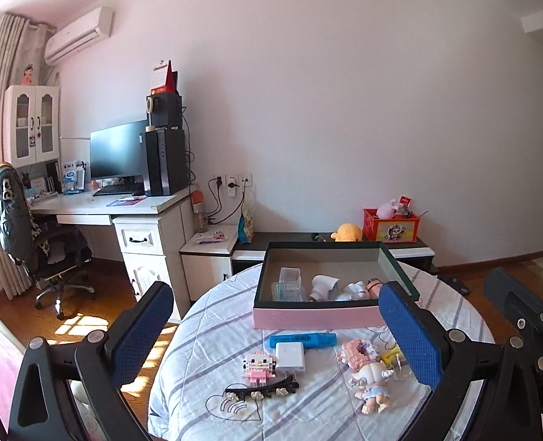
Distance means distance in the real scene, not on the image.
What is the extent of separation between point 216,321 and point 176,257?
0.989m

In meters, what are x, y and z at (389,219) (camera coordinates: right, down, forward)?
(0.707, -0.002, 1.371)

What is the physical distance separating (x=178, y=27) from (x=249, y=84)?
752 millimetres

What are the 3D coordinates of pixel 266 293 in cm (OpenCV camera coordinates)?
(-0.9, 13.8, 45.5)

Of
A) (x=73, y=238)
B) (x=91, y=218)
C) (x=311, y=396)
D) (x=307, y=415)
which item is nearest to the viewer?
(x=307, y=415)

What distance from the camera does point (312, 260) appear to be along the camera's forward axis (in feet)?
1.947

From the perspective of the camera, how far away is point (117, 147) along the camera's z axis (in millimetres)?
1406

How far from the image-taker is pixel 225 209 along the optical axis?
5.344 ft

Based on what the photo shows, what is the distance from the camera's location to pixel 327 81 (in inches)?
53.64

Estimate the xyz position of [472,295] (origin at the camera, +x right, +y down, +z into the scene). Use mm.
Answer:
(1495, 580, 1337)

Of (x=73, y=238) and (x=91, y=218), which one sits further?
(x=73, y=238)

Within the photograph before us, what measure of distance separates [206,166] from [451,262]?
2061mm

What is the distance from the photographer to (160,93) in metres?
1.176

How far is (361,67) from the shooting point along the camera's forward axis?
4.307 feet

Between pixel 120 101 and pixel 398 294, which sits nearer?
pixel 398 294

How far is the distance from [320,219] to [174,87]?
4.126 feet

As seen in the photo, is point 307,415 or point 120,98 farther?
point 120,98

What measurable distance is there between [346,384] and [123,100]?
203.8cm

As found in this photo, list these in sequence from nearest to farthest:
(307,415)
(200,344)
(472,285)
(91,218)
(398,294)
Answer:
1. (398,294)
2. (307,415)
3. (200,344)
4. (91,218)
5. (472,285)

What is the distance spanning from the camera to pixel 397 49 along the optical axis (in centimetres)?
123.9

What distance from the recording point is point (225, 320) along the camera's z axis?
40.4 cm

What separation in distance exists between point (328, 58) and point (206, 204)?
127.0 centimetres

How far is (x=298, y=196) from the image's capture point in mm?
1585
